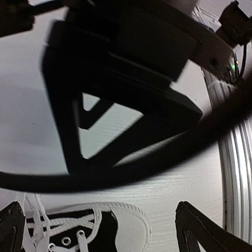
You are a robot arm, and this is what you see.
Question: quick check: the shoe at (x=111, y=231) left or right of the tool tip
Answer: Right.

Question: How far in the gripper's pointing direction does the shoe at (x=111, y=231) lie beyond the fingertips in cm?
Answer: 3.4 cm.

